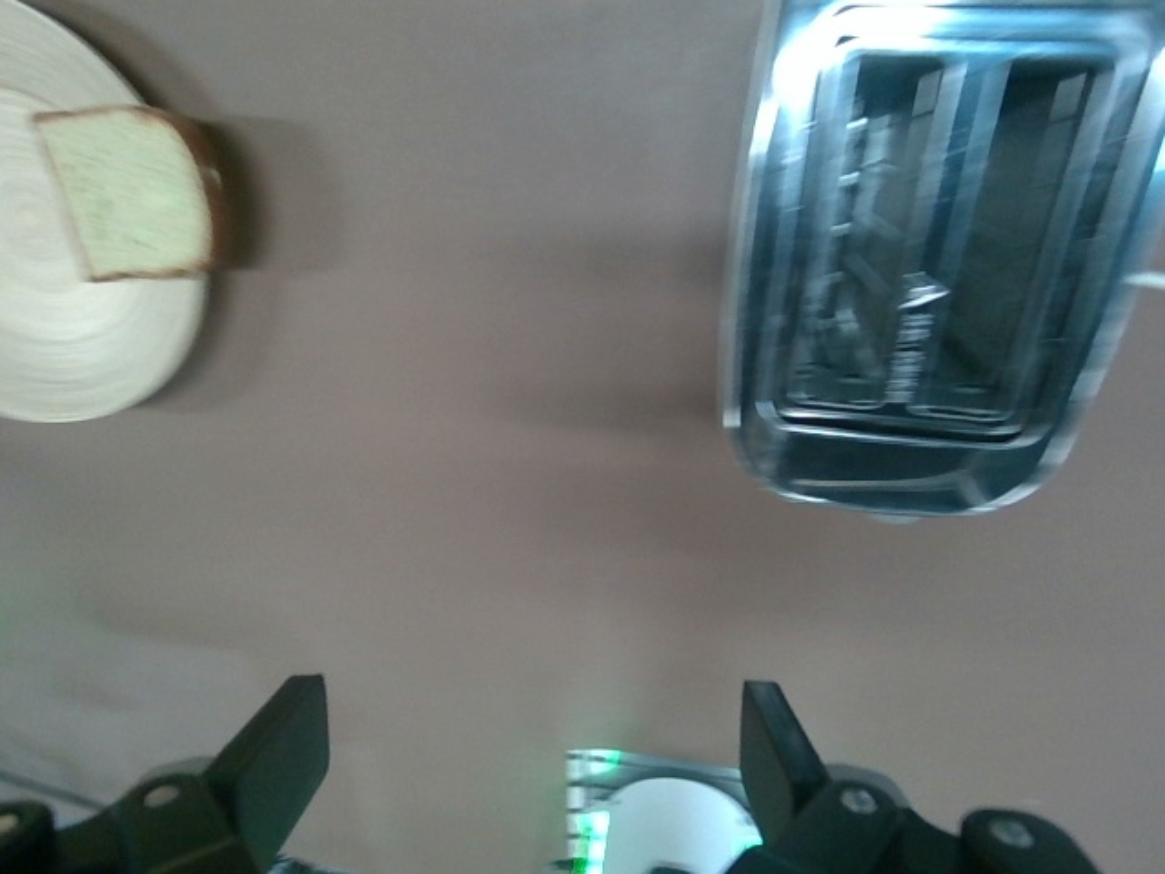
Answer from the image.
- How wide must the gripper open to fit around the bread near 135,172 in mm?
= 115
